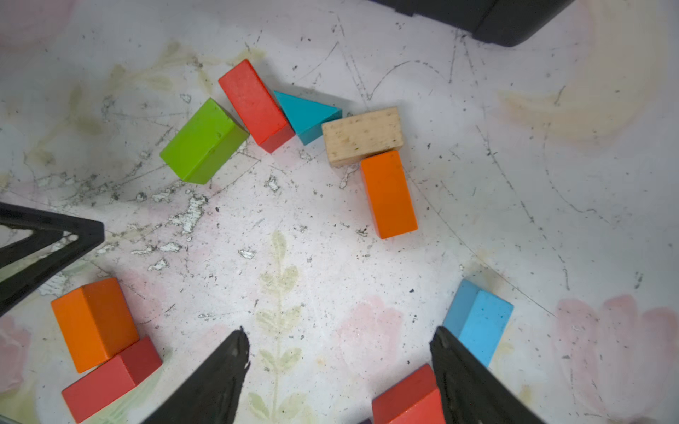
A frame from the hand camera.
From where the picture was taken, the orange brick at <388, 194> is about 182 millimetres away.
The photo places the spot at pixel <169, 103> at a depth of 221 millimetres.
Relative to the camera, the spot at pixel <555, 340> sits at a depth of 204 millimetres.
